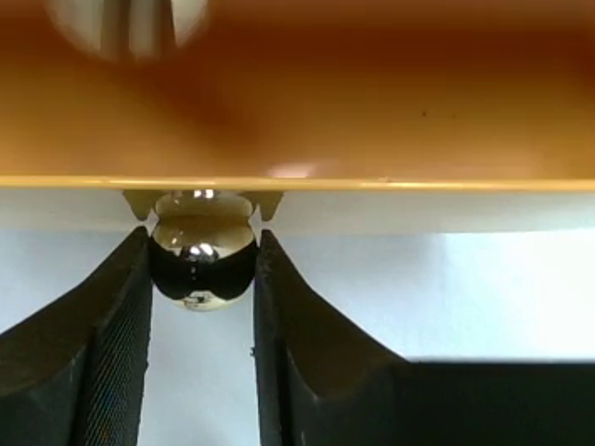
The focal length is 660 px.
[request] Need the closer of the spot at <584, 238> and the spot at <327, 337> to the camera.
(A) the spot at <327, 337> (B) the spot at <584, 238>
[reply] (A)
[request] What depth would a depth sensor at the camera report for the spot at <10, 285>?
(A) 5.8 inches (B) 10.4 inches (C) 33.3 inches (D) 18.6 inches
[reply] (B)
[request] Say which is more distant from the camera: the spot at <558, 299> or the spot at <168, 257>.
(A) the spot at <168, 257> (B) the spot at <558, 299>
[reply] (B)
